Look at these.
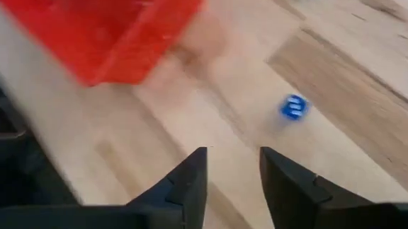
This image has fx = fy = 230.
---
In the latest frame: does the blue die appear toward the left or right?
Right.

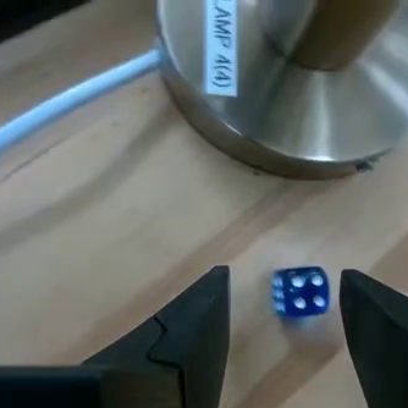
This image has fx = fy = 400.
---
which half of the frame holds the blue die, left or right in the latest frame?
Right.

